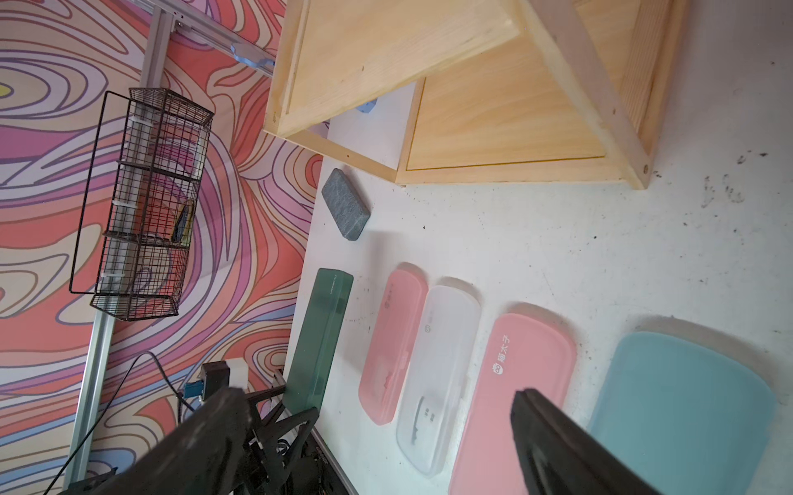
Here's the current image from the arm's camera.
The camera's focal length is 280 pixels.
Measured against the claw, the pink case at <400, 305> lies right.
Only counting the approach direction, the pink case at <400, 305> is forward of the fingertip plane by 280 millimetres.
